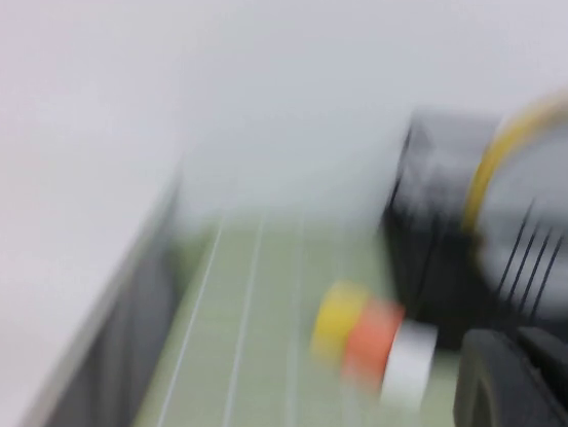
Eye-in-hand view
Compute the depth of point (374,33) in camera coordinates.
73.6 cm
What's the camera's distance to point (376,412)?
50.1 cm
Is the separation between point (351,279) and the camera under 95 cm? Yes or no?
Yes
